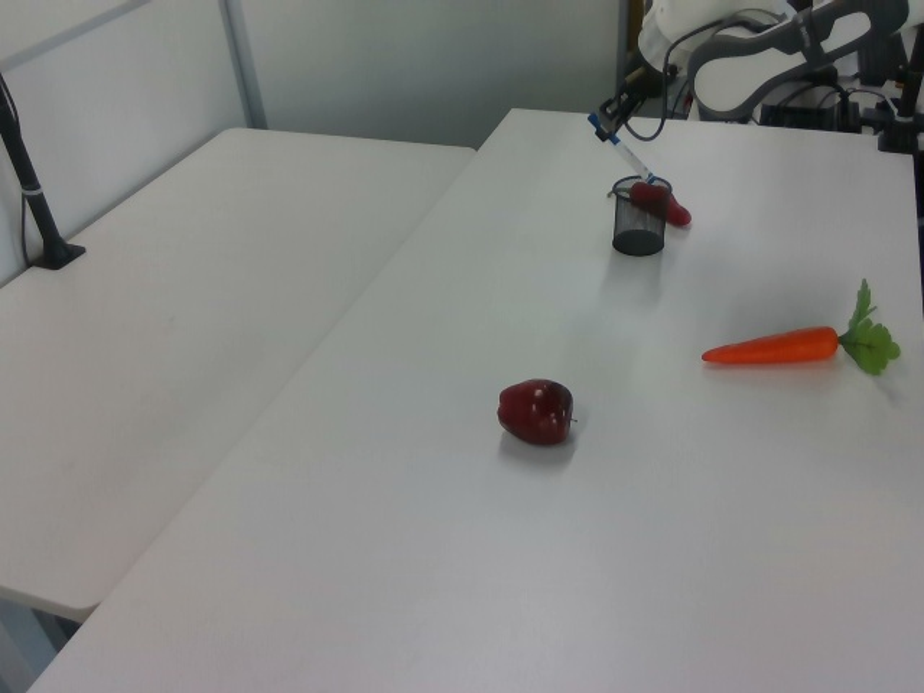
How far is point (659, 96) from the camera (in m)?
1.24
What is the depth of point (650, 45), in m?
1.17
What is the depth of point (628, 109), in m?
1.28
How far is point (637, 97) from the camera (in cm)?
126.7
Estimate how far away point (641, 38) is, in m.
1.19
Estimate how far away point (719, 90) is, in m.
1.05
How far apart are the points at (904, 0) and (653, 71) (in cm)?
34.8
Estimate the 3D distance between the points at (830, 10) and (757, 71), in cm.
10.1
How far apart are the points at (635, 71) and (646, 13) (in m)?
0.08
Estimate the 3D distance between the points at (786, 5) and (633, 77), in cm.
21.9
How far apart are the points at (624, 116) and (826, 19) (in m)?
0.37
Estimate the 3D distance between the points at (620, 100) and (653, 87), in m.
0.05
